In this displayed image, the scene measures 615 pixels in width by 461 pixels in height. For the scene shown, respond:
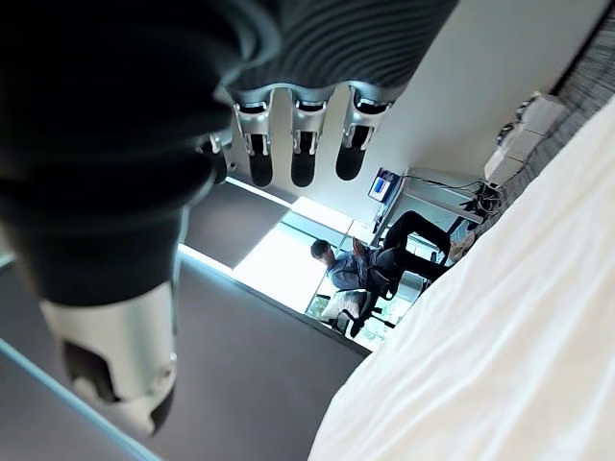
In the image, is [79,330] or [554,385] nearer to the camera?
[79,330]

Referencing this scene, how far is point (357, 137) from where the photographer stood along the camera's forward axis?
168 mm

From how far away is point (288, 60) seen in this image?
0.075 m

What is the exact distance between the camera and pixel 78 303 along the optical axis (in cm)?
6.2

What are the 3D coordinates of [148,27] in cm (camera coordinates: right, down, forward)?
(-2.3, -3.3, 4.5)

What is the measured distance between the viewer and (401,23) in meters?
0.072

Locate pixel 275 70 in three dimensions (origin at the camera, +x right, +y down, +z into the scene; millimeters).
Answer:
(-7, -45, 77)

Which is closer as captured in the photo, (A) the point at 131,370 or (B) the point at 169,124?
(B) the point at 169,124

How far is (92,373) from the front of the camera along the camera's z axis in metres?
0.074

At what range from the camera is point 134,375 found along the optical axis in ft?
0.254

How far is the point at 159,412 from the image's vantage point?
0.290ft

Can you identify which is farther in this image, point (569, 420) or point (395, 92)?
point (569, 420)

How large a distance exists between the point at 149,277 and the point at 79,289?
0.50 inches

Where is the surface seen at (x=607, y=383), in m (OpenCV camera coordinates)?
(0.141, 0.063, 0.136)

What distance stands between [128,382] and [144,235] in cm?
4.2

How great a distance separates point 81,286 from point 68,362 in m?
0.028

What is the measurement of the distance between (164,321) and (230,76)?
59 mm

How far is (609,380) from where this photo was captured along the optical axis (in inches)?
5.35

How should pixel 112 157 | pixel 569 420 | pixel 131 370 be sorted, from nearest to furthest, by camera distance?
pixel 112 157
pixel 131 370
pixel 569 420

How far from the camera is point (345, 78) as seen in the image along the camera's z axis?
85 mm

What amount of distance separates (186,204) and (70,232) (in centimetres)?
2.1

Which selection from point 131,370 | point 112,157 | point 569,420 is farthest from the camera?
point 569,420

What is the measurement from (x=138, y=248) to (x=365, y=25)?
2.79 inches
